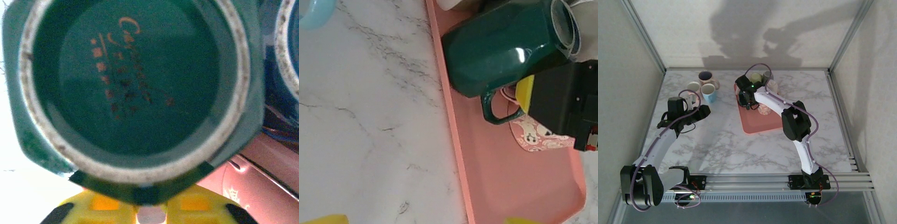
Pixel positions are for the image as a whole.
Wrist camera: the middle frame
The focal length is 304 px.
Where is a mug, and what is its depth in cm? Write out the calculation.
Pixel: (510, 46)
Opposite edges: (455, 88), (564, 2)
Apparent size = √((564 − 455)² + (88 − 2)²) = 139 px
True size ≈ 12.7 cm
Depth = focal length × true size / apparent size = 304 × 12.7 / 139 = 27.8 cm
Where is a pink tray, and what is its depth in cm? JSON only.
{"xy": [517, 185], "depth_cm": 37.9}
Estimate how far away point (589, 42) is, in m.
0.372
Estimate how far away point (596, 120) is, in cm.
21.2
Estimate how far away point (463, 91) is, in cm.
31.6
